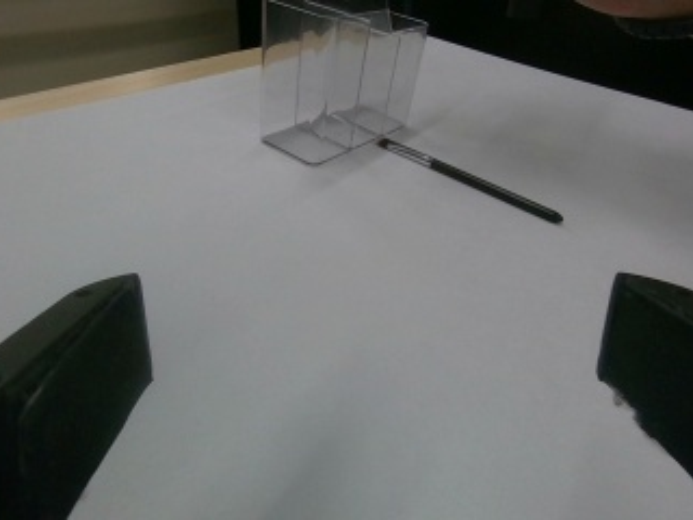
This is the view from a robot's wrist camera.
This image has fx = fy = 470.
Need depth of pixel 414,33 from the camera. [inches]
About 13.9 in from the camera.
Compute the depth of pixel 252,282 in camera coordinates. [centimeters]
Close to 23.9 cm.
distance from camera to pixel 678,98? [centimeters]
Around 65.3 cm.
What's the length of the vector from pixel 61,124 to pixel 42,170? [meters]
Approximately 0.067 m.
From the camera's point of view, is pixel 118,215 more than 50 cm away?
Nope.
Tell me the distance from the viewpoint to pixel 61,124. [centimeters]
34.1 cm, roughly.
